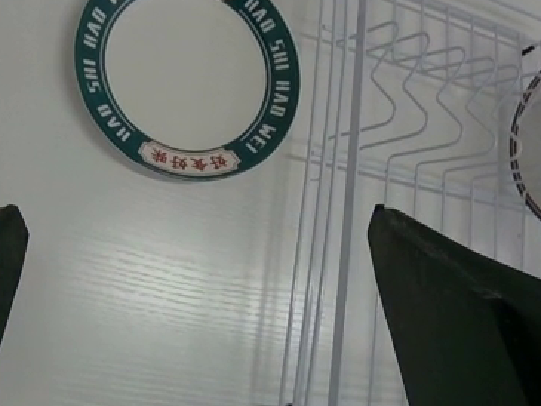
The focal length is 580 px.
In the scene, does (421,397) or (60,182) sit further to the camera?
(60,182)

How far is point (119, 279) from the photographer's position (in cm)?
40.1

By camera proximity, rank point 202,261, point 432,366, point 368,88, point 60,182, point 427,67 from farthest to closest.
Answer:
1. point 427,67
2. point 368,88
3. point 202,261
4. point 60,182
5. point 432,366

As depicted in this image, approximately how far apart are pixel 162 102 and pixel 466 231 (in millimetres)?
302

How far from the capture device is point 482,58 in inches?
22.74

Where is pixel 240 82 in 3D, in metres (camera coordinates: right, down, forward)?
(-0.024, -0.097, 0.459)

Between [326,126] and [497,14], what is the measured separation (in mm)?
254

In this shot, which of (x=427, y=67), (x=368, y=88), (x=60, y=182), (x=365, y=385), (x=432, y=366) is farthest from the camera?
(x=427, y=67)

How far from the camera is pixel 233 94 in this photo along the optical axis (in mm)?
455

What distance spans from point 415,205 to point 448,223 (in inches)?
1.56

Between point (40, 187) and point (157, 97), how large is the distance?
0.11 m

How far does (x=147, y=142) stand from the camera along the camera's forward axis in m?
0.41

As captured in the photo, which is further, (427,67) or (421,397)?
(427,67)

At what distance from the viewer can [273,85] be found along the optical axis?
46.7 centimetres

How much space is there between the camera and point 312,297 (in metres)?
0.47

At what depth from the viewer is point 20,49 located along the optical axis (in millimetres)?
386

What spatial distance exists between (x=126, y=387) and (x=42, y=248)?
110mm

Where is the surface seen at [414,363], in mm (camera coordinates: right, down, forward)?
(29, 32, 123)

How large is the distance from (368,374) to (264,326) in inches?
3.91

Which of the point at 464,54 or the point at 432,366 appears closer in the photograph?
the point at 432,366

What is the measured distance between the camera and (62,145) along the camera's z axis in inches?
15.45

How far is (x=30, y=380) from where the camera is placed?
0.37m

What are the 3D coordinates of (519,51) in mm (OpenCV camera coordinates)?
(257, -158, 611)
